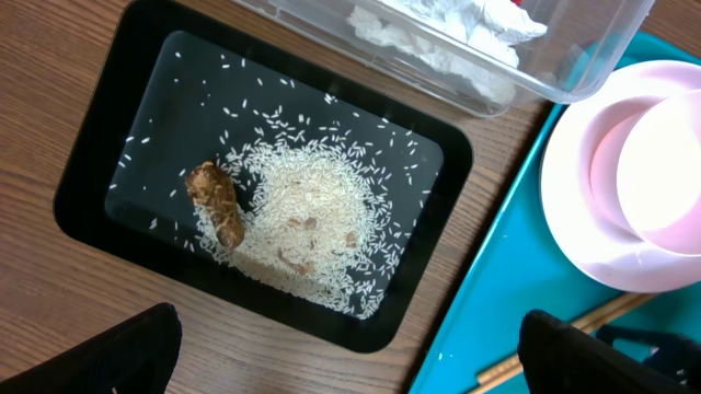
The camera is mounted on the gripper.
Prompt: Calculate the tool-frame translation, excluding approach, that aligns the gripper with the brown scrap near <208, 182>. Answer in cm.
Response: Go 10.8 cm to the left and 3.6 cm down.

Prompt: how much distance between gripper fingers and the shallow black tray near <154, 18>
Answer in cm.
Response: 27.5 cm, roughly.

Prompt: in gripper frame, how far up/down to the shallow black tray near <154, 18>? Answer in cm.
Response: Shift 7.7 cm up.

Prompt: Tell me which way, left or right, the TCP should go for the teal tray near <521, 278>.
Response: Easy: right.

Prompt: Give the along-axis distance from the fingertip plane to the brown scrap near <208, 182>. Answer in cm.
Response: Around 17.6 cm forward.

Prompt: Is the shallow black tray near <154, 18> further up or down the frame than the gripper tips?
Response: In the frame, the shallow black tray near <154, 18> appears further up.

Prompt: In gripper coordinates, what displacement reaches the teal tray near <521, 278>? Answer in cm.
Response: Measured from the fingertips in the end effector's frame, the teal tray near <521, 278> lies 14.9 cm to the right, 12.7 cm down and 17.6 cm forward.

